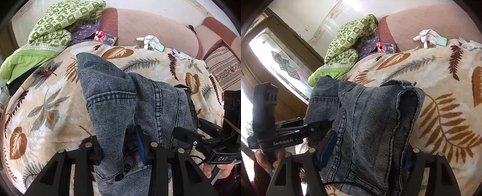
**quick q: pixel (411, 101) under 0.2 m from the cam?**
Yes.

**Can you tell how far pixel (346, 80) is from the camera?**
0.520 m.

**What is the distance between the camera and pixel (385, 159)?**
0.074 m.

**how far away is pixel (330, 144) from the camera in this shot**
0.091 m.

